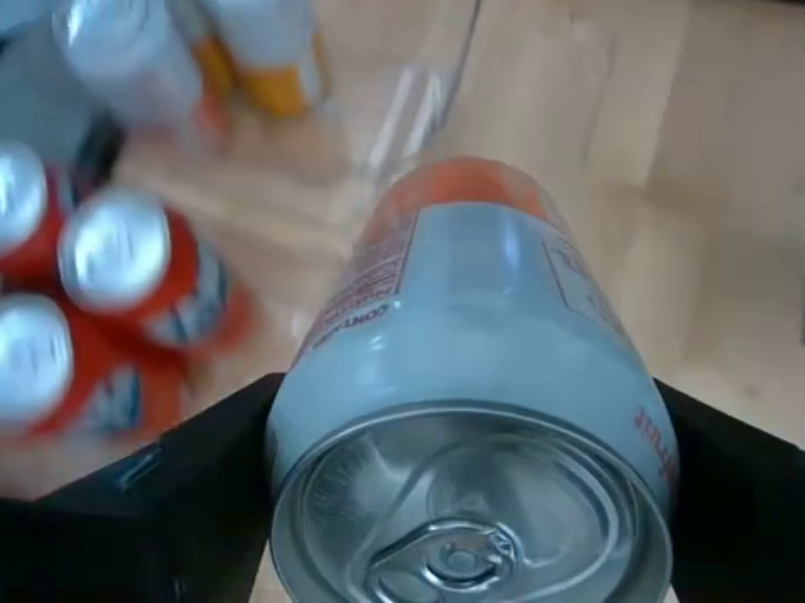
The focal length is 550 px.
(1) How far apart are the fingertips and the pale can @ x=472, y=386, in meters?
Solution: 0.035 meters
